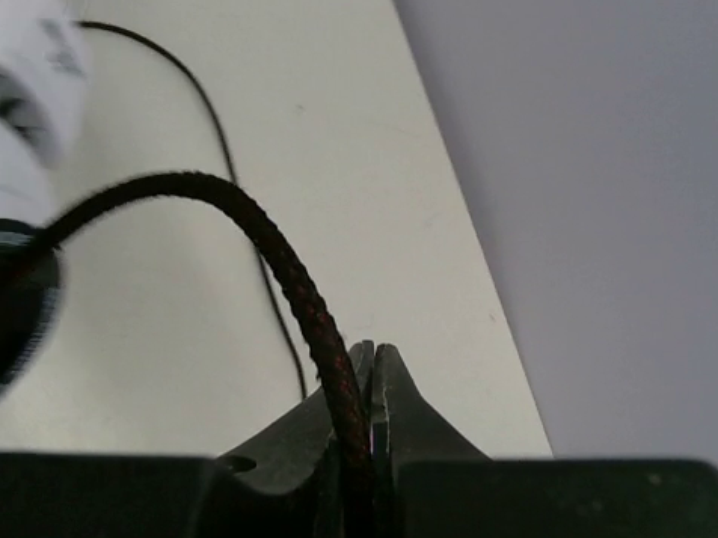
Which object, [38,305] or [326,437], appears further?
[38,305]

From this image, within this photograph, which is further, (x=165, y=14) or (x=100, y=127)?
(x=165, y=14)

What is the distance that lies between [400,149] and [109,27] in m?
0.278

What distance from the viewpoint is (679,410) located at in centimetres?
55.6

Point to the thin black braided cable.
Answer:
(293, 284)

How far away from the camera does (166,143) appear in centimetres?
45.3

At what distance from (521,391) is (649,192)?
0.874 feet

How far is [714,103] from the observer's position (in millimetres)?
450

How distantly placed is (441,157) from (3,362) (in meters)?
0.540

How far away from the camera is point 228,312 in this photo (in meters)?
0.461

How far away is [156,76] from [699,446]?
0.592 m

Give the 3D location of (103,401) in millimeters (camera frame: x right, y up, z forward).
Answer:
(-169, -88, 397)

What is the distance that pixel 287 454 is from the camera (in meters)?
0.079

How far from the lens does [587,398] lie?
63.3cm

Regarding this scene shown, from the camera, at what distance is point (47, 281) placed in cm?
14.4

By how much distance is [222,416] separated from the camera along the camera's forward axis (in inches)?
17.49

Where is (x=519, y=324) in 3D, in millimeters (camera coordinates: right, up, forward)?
(185, -64, 667)

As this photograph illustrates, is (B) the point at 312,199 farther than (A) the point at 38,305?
Yes
